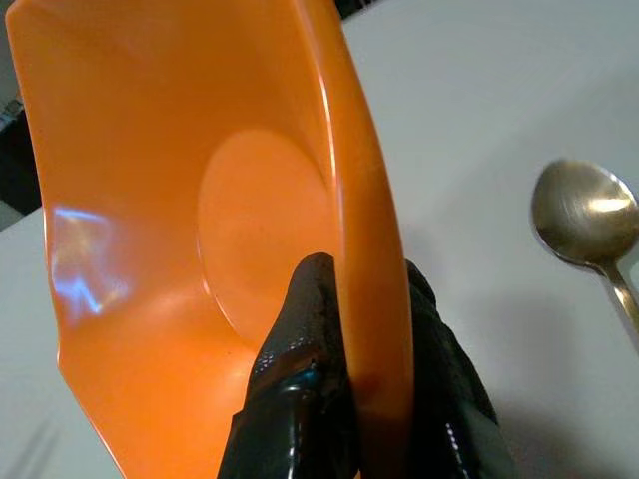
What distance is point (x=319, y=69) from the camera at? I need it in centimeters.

~5.9 cm

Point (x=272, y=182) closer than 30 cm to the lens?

Yes

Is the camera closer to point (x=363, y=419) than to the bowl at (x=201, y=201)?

Yes

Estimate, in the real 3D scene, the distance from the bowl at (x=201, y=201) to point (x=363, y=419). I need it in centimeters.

~13.3 cm

